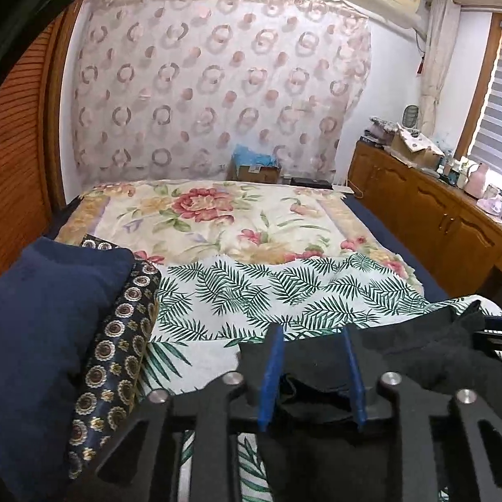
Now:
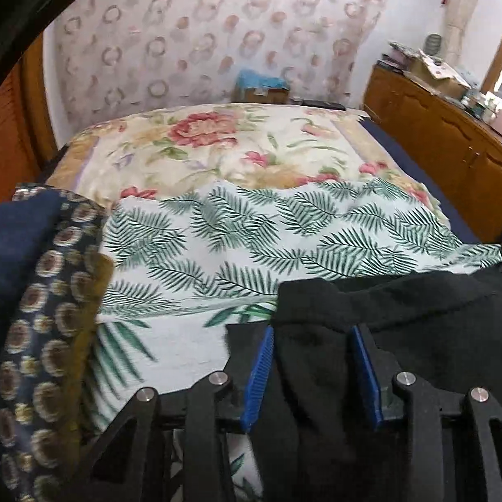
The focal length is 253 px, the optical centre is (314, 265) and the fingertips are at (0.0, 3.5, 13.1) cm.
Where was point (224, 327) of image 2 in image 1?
[238, 347]
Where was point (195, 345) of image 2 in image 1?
[216, 358]
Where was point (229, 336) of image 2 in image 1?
[242, 353]
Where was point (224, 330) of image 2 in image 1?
[238, 349]
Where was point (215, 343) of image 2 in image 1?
[230, 357]
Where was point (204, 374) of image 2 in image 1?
[218, 375]
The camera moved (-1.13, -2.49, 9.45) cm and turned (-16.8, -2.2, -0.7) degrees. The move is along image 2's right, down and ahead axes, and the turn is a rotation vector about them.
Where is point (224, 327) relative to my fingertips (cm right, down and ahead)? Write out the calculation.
Same point in image 1: (238, 347)
Lens distortion: too large to triangulate
Depth ≈ 13.1 cm
Right of the camera ≈ -5.0 cm
Down from the camera ≈ 3.5 cm
Offset = (right, down, depth) - fingertips = (-5.0, 3.5, 13.1) - (0.0, 3.5, 13.1) = (-5.0, 0.0, 0.0) cm
Would the fingertips close on that exact spot? maybe
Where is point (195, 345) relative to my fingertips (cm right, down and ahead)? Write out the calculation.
Same point in image 1: (216, 358)
Lens distortion: too large to triangulate
Depth ≈ 12.1 cm
Right of the camera ≈ -6.4 cm
Down from the camera ≈ 4.3 cm
Offset = (right, down, depth) - fingertips = (-6.4, 4.3, 12.1) - (0.0, 3.5, 13.1) = (-6.4, 0.8, -1.0) cm
Would the fingertips close on that exact spot? no
